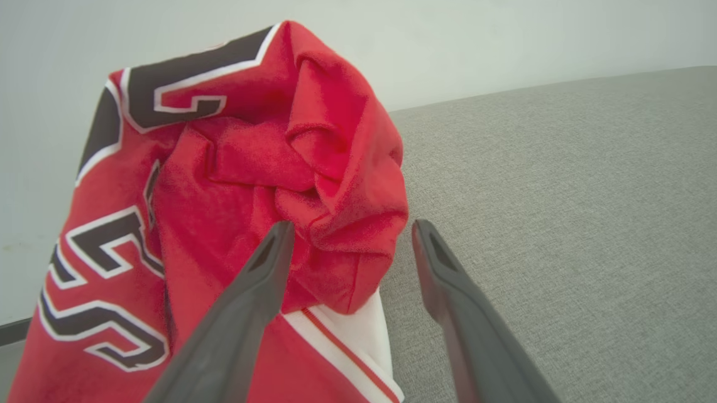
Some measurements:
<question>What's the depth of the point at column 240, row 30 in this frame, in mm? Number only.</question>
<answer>363</answer>
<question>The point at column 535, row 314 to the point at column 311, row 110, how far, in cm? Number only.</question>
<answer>15.4</answer>
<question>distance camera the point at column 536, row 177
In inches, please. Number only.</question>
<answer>9.0</answer>
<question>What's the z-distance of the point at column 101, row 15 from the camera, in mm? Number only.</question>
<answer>318</answer>
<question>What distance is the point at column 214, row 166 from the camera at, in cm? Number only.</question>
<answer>14.7</answer>
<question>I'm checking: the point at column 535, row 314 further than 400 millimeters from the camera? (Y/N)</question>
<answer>N.</answer>
